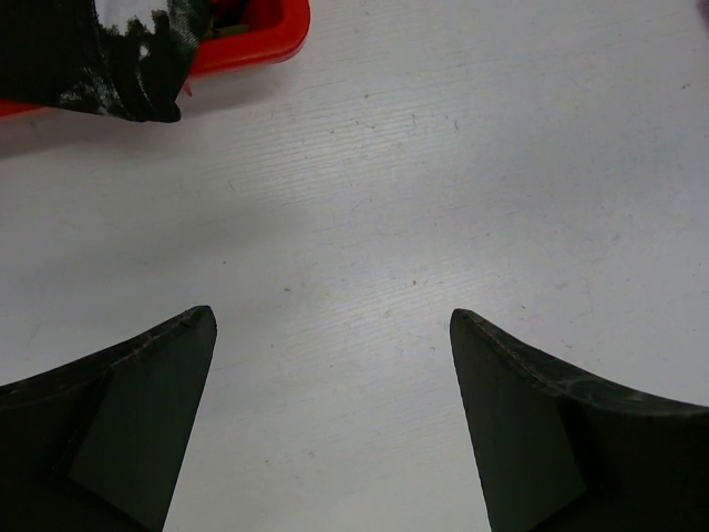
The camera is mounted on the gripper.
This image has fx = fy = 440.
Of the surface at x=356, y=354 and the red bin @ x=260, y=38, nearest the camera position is the red bin @ x=260, y=38.
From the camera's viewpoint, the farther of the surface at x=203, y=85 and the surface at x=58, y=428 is the surface at x=203, y=85.
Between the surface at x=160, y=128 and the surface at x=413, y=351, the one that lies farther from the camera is the surface at x=413, y=351.
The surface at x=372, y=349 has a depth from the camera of 33.2 centimetres.
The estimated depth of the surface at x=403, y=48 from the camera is 30.0 centimetres.
